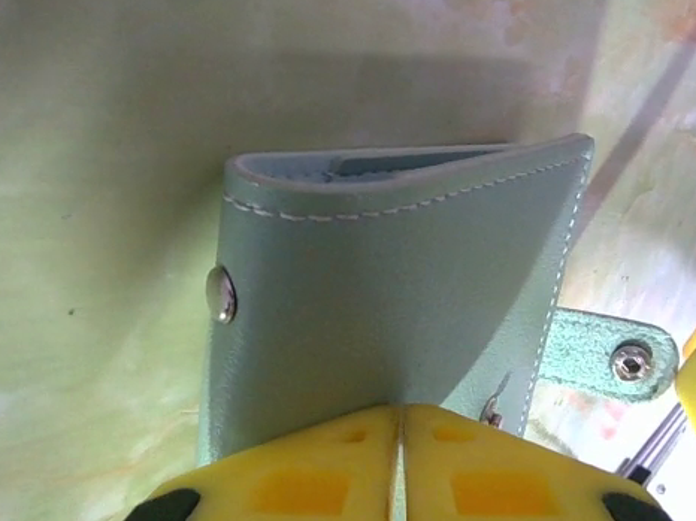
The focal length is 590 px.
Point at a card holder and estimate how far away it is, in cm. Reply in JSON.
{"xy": [395, 273], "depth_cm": 7.8}
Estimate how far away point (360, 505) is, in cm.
6.2
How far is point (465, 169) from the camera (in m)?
0.082
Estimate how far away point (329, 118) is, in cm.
8.2
